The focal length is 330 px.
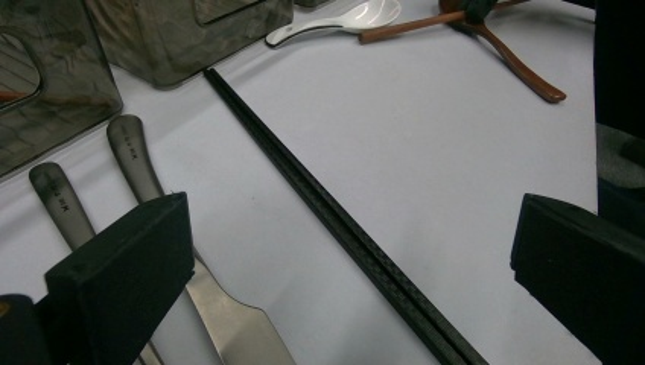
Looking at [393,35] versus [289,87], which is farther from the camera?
[393,35]

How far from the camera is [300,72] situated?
250mm

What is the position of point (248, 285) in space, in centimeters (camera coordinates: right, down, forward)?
(-3.1, 4.3, 13.8)

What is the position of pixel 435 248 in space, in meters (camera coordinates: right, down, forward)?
(0.055, 0.032, 0.161)

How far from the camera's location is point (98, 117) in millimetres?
183

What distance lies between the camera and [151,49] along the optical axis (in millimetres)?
195

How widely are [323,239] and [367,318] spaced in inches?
1.59

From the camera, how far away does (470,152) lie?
213 millimetres

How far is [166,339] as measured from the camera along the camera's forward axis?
119 millimetres

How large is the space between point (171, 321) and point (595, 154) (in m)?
0.278

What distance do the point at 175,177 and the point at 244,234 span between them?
5.1cm

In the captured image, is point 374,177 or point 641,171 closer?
point 374,177

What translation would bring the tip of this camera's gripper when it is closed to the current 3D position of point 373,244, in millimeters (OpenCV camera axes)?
(14, 21, 41)

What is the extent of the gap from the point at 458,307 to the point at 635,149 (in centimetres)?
163.0

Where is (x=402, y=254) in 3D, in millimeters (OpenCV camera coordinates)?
(38, 34, 157)

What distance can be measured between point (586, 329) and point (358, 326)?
0.083 metres

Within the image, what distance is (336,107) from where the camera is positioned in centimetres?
22.7

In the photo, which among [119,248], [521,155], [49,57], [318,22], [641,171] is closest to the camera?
[119,248]

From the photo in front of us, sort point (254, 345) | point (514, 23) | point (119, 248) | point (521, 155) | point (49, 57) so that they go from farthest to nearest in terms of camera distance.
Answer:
point (514, 23)
point (521, 155)
point (49, 57)
point (254, 345)
point (119, 248)

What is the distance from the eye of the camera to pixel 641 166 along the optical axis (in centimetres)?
121.4

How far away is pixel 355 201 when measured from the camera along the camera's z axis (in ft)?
0.573

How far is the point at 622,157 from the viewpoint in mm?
1236

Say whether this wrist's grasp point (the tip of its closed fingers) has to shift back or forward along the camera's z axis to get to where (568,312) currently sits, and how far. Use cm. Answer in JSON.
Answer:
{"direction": "back", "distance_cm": 4.7}

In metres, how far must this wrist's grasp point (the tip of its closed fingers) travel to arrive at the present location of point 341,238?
0.046

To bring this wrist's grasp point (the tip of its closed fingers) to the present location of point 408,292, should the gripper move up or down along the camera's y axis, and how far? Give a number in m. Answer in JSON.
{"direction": "down", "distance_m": 0.040}

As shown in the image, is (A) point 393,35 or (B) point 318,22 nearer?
(B) point 318,22

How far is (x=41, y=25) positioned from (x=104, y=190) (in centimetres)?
7.5
